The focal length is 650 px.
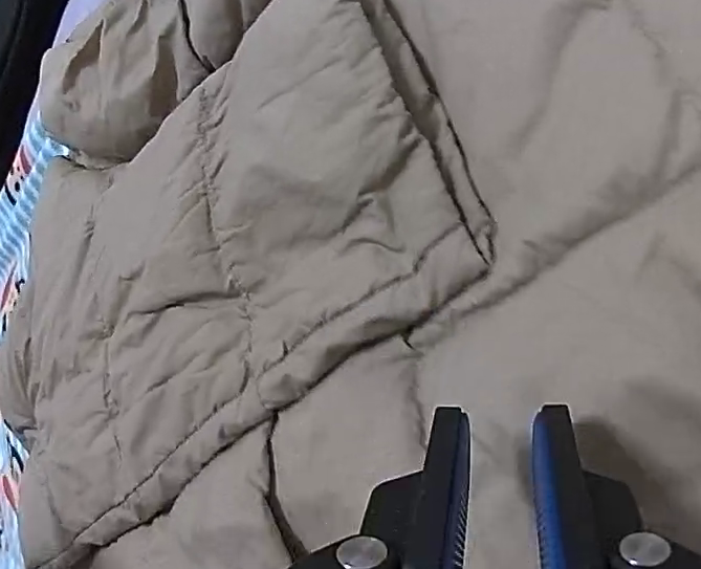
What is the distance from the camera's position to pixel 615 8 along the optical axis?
14.4 cm

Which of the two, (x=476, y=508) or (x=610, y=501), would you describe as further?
(x=476, y=508)

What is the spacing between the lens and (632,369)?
12.6 cm

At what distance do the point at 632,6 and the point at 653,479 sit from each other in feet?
0.377

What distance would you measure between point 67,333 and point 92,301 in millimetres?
35

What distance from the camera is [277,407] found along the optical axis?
21.2 cm

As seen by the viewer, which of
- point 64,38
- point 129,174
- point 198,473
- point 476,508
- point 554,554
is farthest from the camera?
point 64,38

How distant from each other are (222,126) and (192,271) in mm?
59

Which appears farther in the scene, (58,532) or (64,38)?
(64,38)

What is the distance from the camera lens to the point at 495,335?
155mm

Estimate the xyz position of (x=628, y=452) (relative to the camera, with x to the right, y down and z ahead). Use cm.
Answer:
(5.7, 3.6, 12.4)

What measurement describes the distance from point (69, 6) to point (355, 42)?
57.3 cm

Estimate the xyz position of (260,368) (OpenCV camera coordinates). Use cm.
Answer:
(-3.2, 2.9, 22.3)

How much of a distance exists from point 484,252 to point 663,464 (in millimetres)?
71

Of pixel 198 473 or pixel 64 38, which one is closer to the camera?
pixel 198 473

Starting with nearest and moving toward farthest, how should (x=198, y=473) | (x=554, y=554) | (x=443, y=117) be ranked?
(x=554, y=554) → (x=443, y=117) → (x=198, y=473)

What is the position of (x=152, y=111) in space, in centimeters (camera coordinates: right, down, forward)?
(-10.4, -8.6, 31.1)

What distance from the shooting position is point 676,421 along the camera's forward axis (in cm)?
11.8

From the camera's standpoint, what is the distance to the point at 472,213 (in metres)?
0.170

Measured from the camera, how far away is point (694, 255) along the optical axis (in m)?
0.118

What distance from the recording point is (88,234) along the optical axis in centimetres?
33.2

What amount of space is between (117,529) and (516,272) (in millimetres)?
240

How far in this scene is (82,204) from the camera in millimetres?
350
